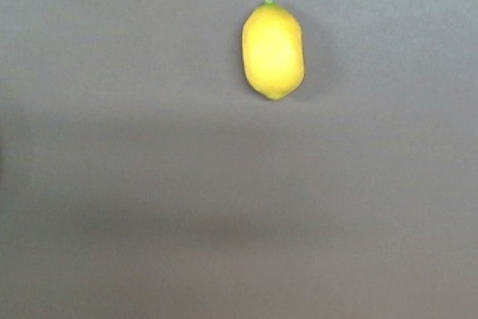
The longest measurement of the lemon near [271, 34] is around 8.7 centimetres.
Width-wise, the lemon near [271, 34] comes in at 5.3 centimetres.
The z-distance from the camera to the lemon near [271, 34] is 47.7 centimetres.
